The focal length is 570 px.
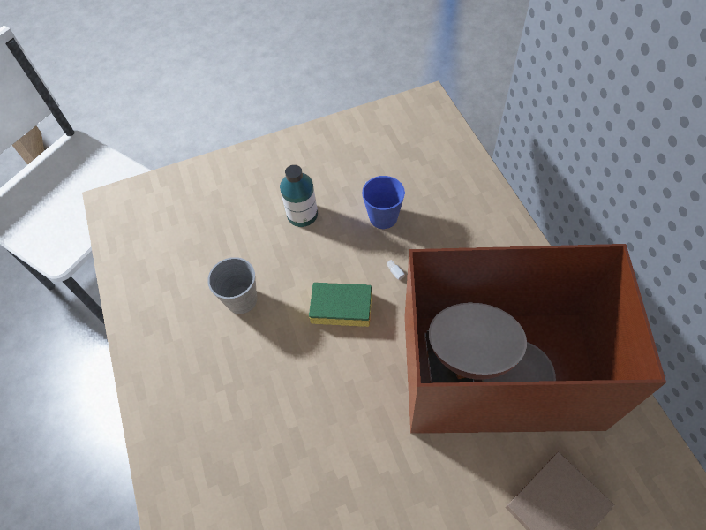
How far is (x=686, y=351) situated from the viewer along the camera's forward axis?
3.676 ft

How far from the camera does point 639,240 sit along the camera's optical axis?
1.142 metres

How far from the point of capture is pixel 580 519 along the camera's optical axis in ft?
2.635

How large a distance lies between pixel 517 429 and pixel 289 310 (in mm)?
424

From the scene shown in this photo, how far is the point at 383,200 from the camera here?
1107mm

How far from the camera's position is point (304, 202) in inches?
41.19

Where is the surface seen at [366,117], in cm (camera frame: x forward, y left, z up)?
(124.6, -3.0, 31.9)

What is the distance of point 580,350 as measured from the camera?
949mm

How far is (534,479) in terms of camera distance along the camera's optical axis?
0.833 meters

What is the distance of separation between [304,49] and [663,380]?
7.979ft

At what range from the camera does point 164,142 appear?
2.473m

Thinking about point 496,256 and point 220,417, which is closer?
point 496,256

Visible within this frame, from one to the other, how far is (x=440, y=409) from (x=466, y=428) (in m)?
0.112

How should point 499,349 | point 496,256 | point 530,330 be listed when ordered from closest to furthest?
1. point 496,256
2. point 499,349
3. point 530,330

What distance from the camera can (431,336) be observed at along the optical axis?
859mm

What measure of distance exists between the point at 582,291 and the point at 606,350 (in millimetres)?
99

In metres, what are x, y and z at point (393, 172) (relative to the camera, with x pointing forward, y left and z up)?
(1.164, -0.081, 0.187)

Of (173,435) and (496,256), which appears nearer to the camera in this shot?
(496,256)

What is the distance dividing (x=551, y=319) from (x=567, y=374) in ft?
0.327

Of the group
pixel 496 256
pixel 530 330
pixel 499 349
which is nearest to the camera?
pixel 496 256

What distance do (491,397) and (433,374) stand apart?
0.192 metres

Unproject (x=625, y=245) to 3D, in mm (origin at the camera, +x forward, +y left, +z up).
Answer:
(796, -377, 28)
